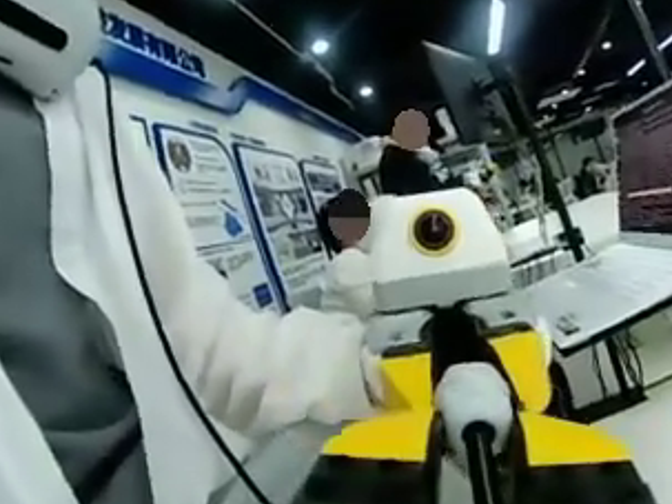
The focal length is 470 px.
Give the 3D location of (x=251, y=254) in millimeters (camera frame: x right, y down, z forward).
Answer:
(-483, 18, 2643)

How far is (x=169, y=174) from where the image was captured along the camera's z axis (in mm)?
2151

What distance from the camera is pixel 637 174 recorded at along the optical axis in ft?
2.14

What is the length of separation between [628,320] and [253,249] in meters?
2.36

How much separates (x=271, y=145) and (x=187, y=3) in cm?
119.8

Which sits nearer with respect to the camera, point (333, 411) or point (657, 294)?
point (333, 411)

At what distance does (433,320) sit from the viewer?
23.9 centimetres

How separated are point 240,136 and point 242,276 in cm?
99.5

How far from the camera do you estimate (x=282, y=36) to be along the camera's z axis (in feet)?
11.87

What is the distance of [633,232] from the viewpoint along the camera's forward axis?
692 millimetres

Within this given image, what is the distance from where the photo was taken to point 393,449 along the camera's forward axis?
3.76 inches

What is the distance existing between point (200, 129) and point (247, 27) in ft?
4.00

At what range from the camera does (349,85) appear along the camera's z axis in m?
4.97

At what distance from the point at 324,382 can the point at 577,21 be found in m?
0.61

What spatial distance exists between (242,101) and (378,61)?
2.09 meters

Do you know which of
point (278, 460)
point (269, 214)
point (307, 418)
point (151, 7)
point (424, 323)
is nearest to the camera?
point (424, 323)

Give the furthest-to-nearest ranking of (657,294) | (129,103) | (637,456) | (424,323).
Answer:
(129,103)
(657,294)
(637,456)
(424,323)

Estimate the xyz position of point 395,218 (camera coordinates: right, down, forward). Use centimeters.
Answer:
(3.3, -1.9, 26.0)

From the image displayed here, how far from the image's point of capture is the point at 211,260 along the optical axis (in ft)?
7.43

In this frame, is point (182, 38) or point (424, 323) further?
point (182, 38)

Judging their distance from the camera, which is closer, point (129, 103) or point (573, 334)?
point (573, 334)

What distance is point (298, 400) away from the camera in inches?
13.63

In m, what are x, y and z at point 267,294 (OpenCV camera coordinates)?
(-0.396, 0.237, 2.641)
